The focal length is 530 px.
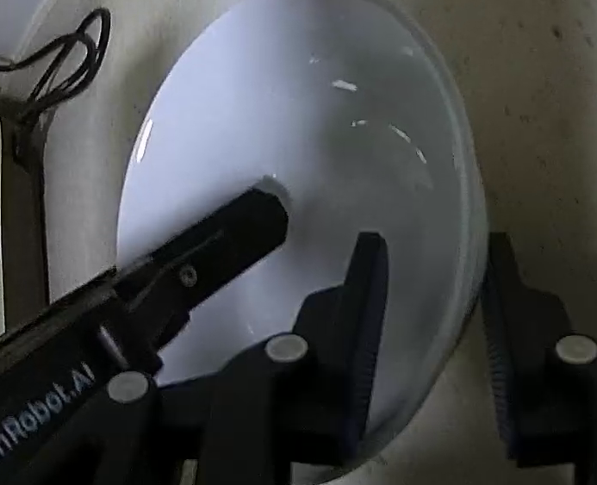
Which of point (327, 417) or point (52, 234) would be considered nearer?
point (327, 417)

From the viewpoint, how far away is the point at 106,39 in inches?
12.09

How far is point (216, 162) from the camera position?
0.155 m

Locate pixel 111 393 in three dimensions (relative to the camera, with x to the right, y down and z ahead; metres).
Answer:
(-0.029, 0.024, 0.076)

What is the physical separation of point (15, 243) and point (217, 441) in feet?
1.087

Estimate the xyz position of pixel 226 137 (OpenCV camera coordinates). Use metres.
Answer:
(-0.022, -0.030, 0.153)

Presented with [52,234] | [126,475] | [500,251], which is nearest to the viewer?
[126,475]

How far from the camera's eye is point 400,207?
138 millimetres

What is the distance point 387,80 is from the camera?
0.411 ft

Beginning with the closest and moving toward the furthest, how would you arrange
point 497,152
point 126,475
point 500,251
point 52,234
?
1. point 126,475
2. point 500,251
3. point 497,152
4. point 52,234

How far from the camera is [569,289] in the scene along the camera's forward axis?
0.111m

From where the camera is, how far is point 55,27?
0.366 m

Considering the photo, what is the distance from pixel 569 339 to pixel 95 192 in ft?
0.911

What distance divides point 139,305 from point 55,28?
0.350 meters

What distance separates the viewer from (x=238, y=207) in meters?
0.142

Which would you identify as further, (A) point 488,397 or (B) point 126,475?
(A) point 488,397

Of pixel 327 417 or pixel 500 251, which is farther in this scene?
pixel 500 251

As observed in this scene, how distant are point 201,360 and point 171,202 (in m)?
0.046

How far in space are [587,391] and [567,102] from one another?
7.7cm

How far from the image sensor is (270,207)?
145mm

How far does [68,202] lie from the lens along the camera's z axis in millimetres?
329

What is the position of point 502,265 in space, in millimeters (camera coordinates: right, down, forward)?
(38, 5, 94)

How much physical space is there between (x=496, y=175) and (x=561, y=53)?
3.5 centimetres
